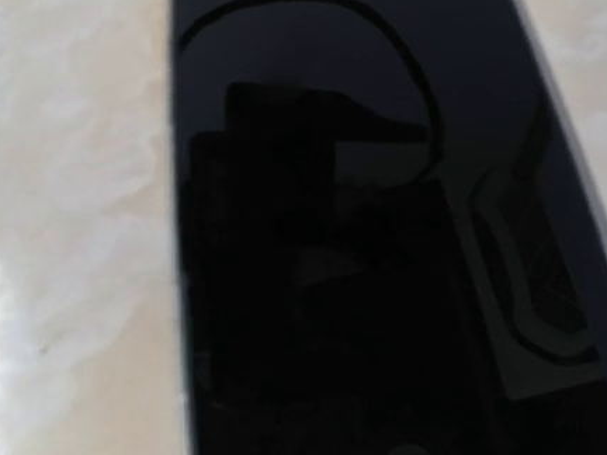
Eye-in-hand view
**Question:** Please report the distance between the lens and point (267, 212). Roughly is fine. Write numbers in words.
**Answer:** five inches

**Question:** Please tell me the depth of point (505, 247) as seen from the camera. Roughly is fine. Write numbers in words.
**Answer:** five inches

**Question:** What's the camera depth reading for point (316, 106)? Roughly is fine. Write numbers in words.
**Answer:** five inches

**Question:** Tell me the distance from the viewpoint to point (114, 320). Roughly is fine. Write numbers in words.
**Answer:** five inches

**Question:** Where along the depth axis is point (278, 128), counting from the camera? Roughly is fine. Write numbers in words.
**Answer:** five inches

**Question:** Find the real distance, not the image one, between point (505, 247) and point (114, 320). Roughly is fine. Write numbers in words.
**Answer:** three inches

